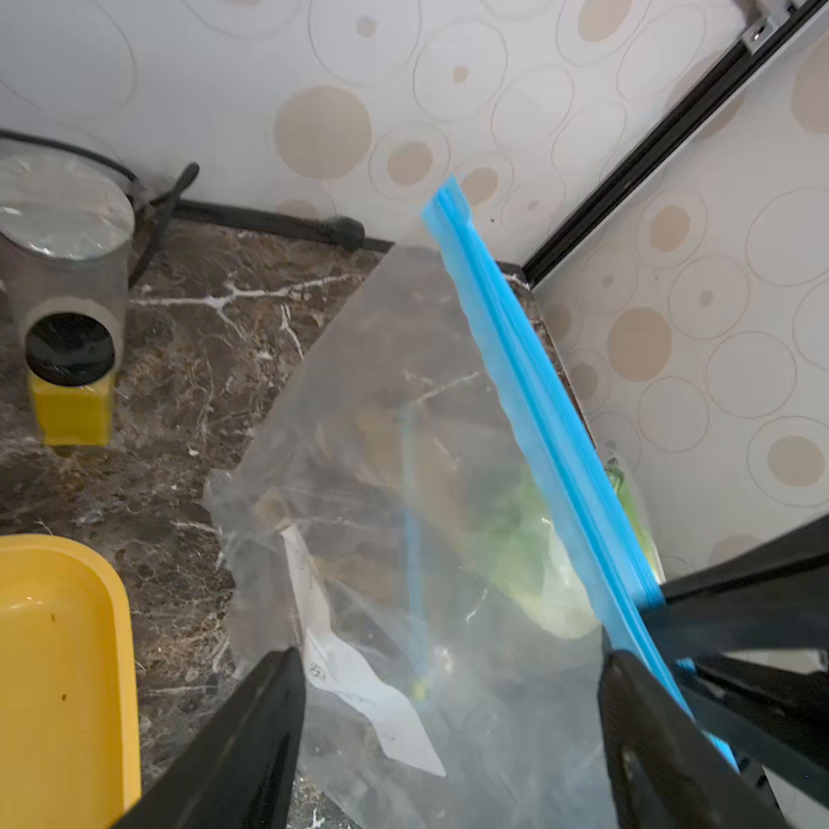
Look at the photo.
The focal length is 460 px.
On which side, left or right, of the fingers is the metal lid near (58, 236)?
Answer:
Left.
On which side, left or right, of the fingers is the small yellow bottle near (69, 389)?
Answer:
Left.
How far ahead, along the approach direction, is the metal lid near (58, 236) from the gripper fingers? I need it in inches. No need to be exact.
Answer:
Approximately 8 inches.
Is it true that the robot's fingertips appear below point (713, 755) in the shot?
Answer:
No.
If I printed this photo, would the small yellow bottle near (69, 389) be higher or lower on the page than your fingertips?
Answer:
The small yellow bottle near (69, 389) is higher in the photo.
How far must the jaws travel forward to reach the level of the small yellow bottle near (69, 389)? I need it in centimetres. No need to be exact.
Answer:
Approximately 20 centimetres.
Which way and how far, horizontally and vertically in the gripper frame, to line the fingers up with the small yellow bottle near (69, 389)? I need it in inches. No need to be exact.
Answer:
9 inches to the left; 1 inch down.
